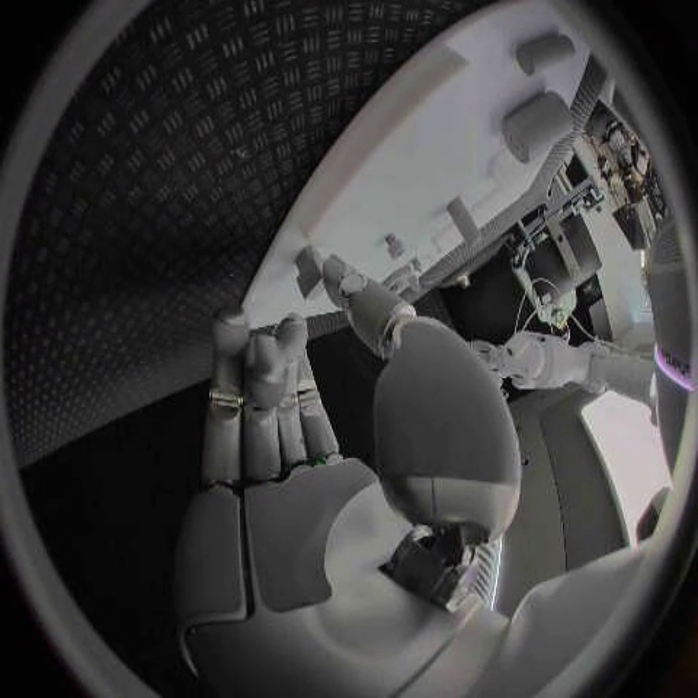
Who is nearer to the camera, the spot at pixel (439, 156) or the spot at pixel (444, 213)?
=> the spot at pixel (439, 156)
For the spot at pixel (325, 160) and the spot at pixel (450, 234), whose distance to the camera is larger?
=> the spot at pixel (450, 234)
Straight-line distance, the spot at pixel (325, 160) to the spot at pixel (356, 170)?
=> approx. 1.8 centimetres
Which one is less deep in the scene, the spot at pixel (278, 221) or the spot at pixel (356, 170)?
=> the spot at pixel (356, 170)
